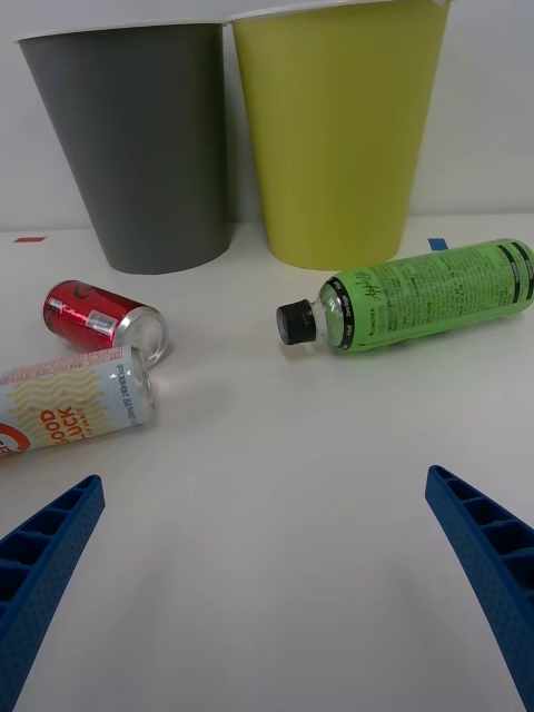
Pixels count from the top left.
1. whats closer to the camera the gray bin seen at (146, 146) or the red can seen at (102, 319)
red can
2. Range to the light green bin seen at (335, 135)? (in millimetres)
386
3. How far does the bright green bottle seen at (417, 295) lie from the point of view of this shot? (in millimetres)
314
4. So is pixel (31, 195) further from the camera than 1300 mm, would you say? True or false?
false
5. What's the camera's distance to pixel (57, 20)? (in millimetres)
509
